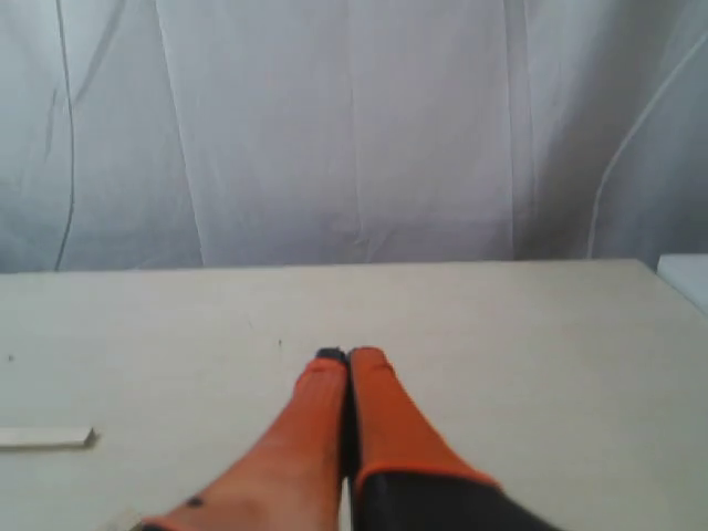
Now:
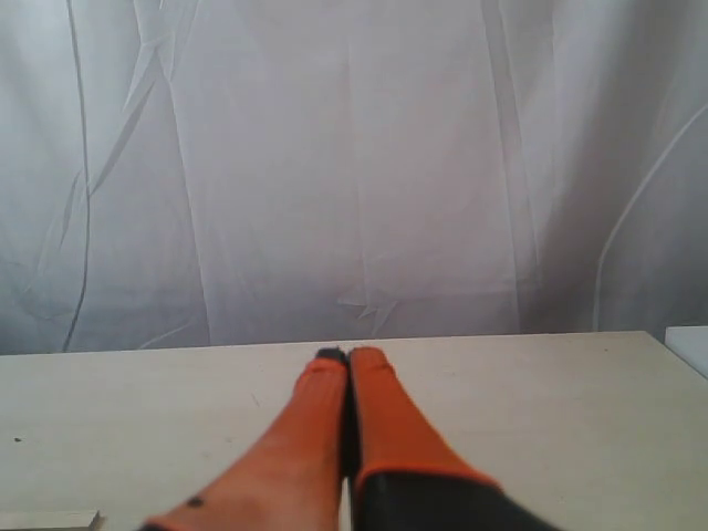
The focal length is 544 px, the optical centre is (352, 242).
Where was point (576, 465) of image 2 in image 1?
[564, 388]
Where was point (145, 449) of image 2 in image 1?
[139, 368]
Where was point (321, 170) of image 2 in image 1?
[315, 89]
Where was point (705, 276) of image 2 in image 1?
[704, 205]
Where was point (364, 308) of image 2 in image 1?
[358, 233]
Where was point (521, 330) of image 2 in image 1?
[515, 257]
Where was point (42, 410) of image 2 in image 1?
[34, 329]
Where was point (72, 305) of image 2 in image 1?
[60, 225]
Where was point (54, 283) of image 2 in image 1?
[41, 202]
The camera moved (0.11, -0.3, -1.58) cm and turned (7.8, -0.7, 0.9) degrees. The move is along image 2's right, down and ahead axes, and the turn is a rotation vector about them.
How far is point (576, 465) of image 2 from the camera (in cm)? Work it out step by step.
Same point in image 1: (564, 388)
Lens distortion: small
With the camera's turn undone = (564, 388) rotated by (-7.8, 0.7, -0.9) degrees = (585, 468)
Shift in x = 585 - 576 = 9 px, too small to triangulate
Depth ≈ 46.7 cm
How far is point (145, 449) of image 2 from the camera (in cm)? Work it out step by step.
Same point in image 1: (139, 368)
Lens distortion: small
With the camera's turn undone = (139, 368) rotated by (-7.8, 0.7, -0.9) degrees = (140, 452)
Shift in x = 140 - 145 = -5 px, too small to triangulate
Depth ≈ 51.8 cm
